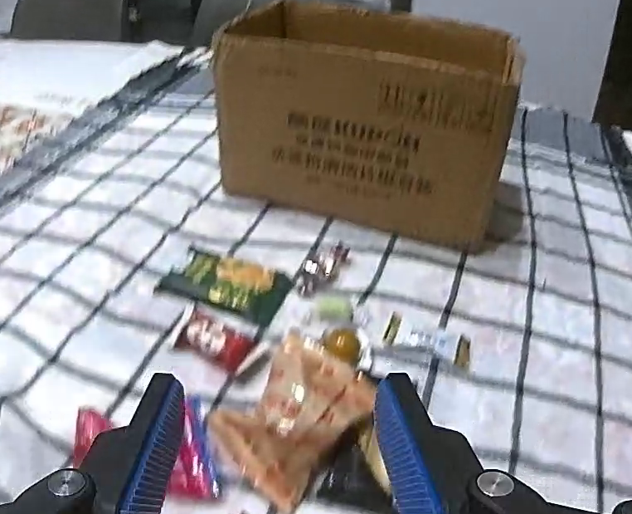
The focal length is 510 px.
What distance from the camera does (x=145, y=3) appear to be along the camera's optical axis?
174.2 centimetres

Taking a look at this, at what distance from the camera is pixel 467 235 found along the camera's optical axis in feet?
1.293

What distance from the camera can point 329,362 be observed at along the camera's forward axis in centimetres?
27.4

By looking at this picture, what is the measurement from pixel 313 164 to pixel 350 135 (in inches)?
1.70

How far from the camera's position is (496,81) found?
1.015ft

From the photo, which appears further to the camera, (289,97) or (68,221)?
(68,221)

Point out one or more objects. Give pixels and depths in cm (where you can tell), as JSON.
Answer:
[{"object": "open cardboard box", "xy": [364, 141], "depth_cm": 37.4}, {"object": "green packet", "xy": [227, 282], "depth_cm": 35.6}, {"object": "pink-red packet", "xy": [190, 457]}]

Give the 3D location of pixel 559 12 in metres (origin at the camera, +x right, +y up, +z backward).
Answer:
(0.686, 0.668, -1.186)

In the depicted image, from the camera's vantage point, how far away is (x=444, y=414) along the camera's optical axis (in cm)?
29.1

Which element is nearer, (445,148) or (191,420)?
(191,420)

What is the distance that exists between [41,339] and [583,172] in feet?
1.869

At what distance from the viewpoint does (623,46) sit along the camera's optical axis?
2799 mm

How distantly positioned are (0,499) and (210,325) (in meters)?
0.170

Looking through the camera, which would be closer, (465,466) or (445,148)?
(465,466)

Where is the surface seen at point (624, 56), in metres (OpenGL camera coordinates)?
(2.115, 1.334, -2.821)

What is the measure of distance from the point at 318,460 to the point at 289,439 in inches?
0.83

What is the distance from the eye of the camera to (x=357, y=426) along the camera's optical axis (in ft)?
0.881

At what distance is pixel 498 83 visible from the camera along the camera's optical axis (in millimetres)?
310
